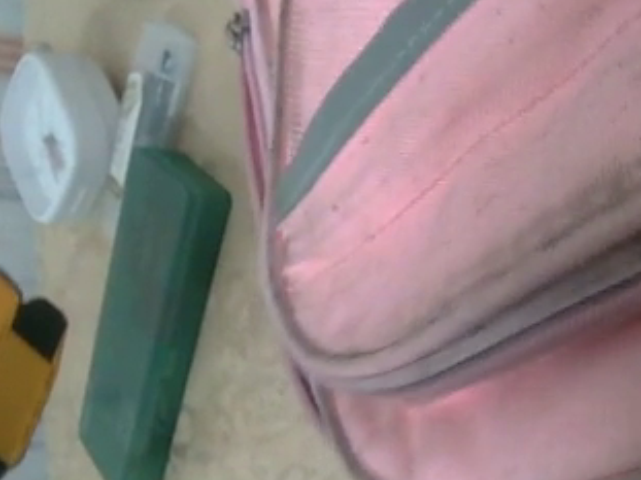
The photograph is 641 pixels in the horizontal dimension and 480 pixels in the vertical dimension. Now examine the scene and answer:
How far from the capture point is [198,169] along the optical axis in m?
0.45

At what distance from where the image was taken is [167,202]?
442 millimetres

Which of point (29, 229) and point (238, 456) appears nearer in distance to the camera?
point (238, 456)

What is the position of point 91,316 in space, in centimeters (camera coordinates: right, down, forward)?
(-15.6, 5.4, 57.9)

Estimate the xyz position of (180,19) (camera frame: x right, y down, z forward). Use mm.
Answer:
(-76, -121, 479)

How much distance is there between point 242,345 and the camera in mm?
423

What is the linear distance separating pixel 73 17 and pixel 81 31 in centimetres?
1.8

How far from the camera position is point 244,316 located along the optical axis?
422mm

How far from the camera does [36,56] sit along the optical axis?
52.1 centimetres

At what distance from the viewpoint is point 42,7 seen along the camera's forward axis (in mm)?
655

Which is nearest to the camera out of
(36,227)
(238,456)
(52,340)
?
(52,340)

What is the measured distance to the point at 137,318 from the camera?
46.6cm

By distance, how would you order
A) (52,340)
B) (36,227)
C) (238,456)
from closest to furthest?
(52,340)
(238,456)
(36,227)

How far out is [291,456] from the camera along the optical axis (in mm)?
385

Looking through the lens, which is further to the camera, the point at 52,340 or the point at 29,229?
the point at 29,229

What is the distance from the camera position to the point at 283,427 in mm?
391

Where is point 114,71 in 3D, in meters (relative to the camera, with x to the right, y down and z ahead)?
(-0.128, -0.105, 0.549)

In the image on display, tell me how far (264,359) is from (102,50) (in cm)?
26.6

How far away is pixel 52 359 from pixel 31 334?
0.49 inches

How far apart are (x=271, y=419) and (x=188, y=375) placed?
0.275 ft

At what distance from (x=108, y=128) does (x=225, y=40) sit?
0.11 meters

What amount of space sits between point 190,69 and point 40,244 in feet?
0.85

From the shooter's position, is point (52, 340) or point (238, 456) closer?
point (52, 340)
